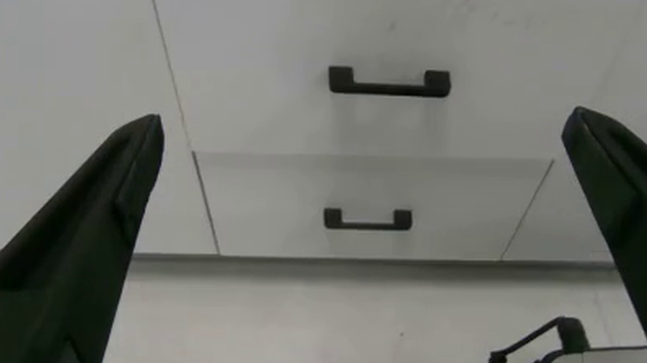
How far is the point at (220,139) from me, looking through this camera? About 51.7 centimeters.
How far back from the lens is the point at (354,217)? About 62.0 centimeters.
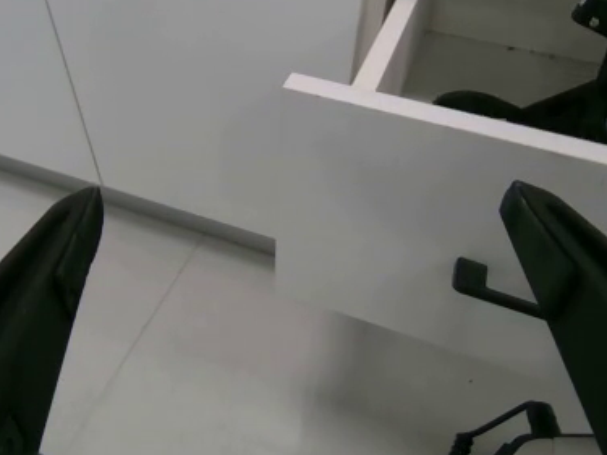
How far is the point at (109,60) from me, looking through this camera? About 65.4 centimeters.
How far back from the lens is the point at (128,153)? About 76.6 centimeters.
